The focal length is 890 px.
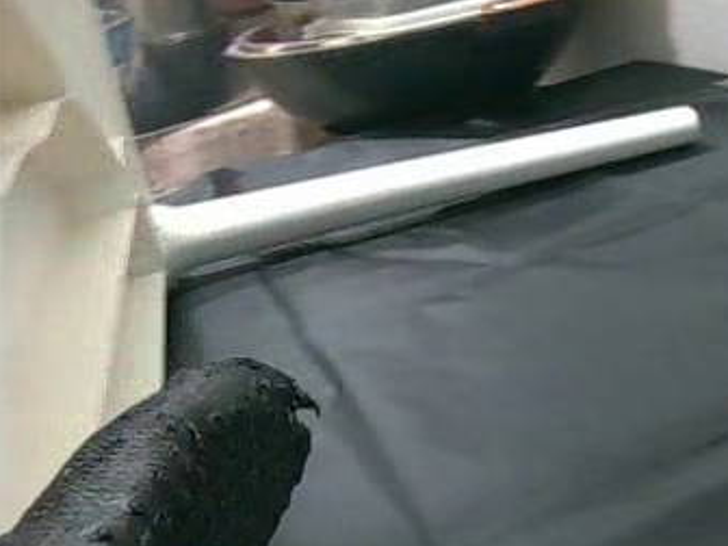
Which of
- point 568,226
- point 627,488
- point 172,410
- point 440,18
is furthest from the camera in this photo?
point 440,18

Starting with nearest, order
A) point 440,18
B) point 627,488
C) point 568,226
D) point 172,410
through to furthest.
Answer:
point 172,410 → point 627,488 → point 568,226 → point 440,18

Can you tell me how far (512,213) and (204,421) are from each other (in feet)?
1.730

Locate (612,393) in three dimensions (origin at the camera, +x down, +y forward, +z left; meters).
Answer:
(0.050, 0.362, -0.103)

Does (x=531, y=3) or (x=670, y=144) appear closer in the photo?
(x=670, y=144)

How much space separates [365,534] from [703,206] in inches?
12.92

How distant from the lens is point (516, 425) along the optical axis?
0.357 m

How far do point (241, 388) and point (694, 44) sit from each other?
33.25 inches

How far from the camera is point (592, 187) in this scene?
0.607 metres

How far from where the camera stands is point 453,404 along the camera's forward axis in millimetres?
386

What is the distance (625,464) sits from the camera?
0.315 m

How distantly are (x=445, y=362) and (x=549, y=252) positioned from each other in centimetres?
13.4

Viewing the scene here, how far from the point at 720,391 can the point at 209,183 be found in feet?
1.861

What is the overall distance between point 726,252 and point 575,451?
194 mm

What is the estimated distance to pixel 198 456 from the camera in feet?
0.260

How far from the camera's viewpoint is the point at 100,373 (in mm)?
323

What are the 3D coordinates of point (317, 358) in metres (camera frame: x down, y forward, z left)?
(0.044, 0.461, 0.024)

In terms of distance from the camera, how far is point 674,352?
1.249ft

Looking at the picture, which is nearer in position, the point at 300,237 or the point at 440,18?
the point at 300,237

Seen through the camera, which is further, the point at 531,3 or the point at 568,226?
the point at 531,3

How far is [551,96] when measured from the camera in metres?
0.862

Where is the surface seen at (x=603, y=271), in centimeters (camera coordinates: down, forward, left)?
(-0.1, 47.8, -13.0)

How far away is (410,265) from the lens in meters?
0.554
